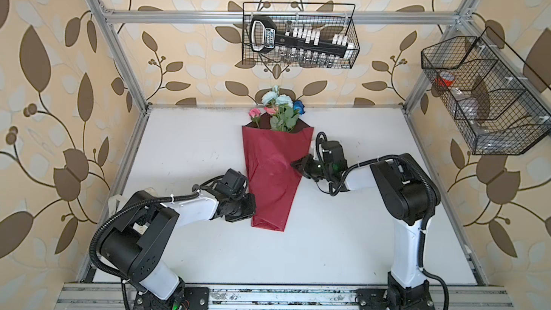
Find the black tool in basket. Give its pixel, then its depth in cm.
(265, 36), 87.7 cm
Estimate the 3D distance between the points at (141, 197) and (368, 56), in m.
0.943
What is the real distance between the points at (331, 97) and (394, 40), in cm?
32.9
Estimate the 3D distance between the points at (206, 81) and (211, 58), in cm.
12.1
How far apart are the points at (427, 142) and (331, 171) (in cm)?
58.1
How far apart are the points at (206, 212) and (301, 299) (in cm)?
38.8
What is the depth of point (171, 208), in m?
0.497
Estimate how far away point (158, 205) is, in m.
0.512
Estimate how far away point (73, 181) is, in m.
0.837
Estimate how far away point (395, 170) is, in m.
0.631
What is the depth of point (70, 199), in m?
0.807
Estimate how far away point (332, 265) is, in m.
0.823
